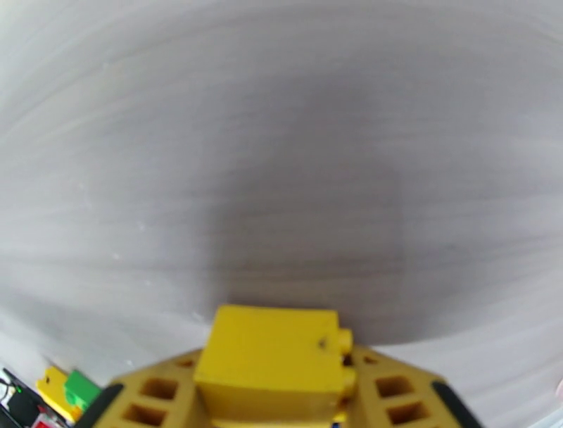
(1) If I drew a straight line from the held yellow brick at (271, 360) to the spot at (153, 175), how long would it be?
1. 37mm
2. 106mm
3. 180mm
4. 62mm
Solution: 4. 62mm
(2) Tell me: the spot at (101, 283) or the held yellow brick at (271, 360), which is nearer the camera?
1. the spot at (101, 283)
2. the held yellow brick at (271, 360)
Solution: 2. the held yellow brick at (271, 360)
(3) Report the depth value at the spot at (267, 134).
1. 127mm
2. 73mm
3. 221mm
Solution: 2. 73mm
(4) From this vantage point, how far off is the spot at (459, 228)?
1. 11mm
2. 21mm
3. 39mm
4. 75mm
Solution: 4. 75mm
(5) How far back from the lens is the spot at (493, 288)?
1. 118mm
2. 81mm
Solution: 2. 81mm
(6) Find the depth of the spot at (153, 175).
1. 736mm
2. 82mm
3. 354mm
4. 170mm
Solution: 2. 82mm
